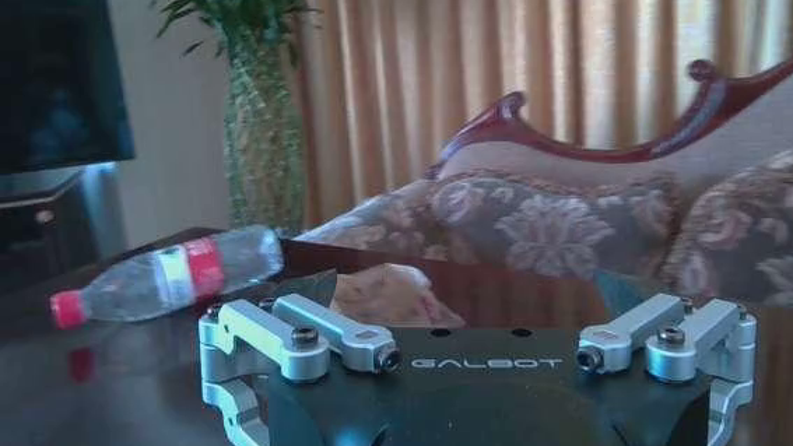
- From the camera, how far is the bottle? [centimetres] Digits only.
= 53.3
- the bottle broader than 2 centimeters
Return a boolean.
= true
